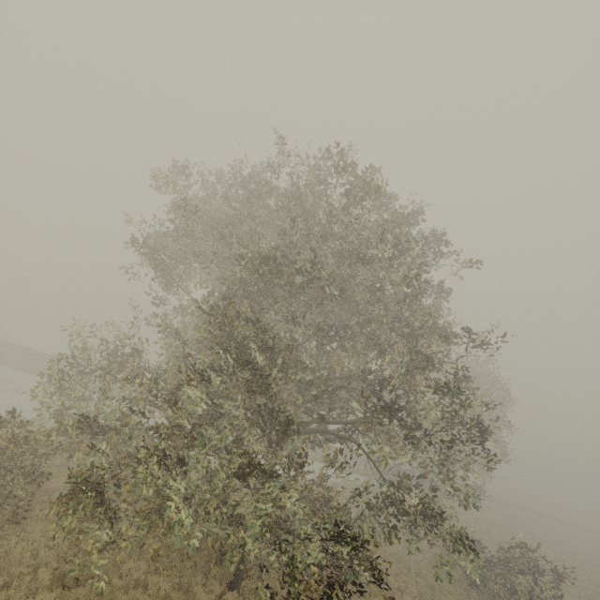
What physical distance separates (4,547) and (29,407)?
13.9 meters

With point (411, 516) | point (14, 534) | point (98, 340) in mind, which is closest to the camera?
point (411, 516)

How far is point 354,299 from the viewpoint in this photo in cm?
1146

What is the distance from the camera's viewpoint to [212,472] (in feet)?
27.5

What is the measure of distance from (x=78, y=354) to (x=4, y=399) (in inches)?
513

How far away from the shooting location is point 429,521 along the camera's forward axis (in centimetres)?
881

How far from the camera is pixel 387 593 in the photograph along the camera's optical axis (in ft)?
42.5

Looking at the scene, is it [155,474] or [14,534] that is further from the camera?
[14,534]

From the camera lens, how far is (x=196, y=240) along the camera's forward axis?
42.1 feet

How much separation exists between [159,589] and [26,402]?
16.7 metres

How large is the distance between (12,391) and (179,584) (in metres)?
19.1

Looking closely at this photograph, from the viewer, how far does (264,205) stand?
1059cm

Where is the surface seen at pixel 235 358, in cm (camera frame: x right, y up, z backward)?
(-162, -148, -758)

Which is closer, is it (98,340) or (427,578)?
(427,578)

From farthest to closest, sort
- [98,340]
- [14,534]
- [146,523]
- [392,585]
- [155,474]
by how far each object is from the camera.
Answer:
[98,340], [392,585], [14,534], [155,474], [146,523]

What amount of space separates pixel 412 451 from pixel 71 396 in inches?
467

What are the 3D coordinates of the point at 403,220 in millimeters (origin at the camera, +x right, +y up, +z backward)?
(3691, 2822, -10688)

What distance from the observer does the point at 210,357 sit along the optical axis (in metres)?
8.22

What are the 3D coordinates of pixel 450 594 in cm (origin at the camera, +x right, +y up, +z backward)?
(743, -1457, -1482)

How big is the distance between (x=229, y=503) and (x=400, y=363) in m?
6.25

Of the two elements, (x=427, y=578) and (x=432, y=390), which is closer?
(x=432, y=390)

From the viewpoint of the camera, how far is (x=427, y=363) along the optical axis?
9.58 metres
